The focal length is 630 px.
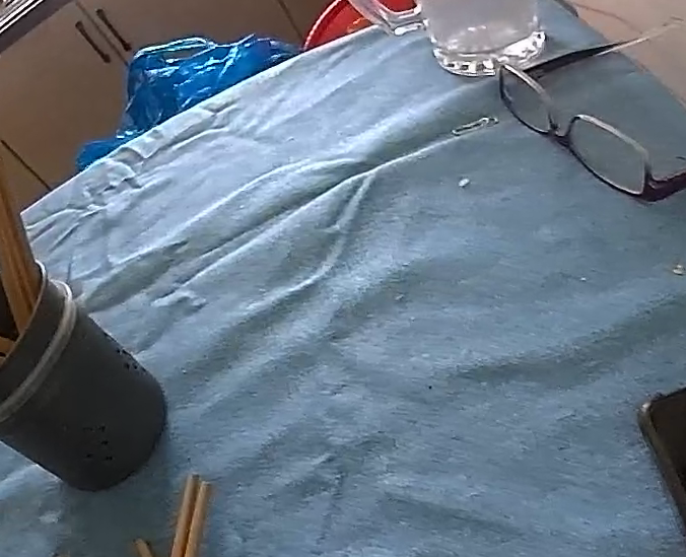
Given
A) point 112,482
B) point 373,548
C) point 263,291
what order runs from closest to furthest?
1. point 373,548
2. point 112,482
3. point 263,291

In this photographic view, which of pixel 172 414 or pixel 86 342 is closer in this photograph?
pixel 86 342

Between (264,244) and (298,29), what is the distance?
1165 millimetres

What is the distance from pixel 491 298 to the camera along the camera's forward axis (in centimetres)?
28.2

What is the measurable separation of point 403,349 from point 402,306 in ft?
0.082

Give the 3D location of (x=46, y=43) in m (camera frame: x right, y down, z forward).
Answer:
(-0.643, -0.586, 1.250)

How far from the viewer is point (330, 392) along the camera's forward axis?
28.0 centimetres

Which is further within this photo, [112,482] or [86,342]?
[112,482]

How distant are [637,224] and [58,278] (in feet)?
1.294

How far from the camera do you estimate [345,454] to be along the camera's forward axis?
10.05 inches

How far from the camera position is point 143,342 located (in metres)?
0.355

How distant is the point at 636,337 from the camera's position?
24.2cm

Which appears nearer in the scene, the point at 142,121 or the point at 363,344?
the point at 363,344

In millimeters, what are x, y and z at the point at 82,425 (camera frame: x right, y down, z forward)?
(-120, 63, 263)

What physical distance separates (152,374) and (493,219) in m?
0.200

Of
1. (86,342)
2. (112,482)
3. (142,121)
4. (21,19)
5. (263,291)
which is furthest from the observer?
(21,19)

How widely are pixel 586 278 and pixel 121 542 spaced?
253 mm

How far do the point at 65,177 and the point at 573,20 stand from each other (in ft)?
4.516

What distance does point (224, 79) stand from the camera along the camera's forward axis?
69.3 centimetres

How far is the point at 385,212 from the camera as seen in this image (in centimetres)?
34.5

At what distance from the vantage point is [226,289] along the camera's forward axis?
1.157 ft

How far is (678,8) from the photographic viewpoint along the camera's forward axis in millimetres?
471

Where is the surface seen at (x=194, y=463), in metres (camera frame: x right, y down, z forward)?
(-0.071, 0.086, 0.282)
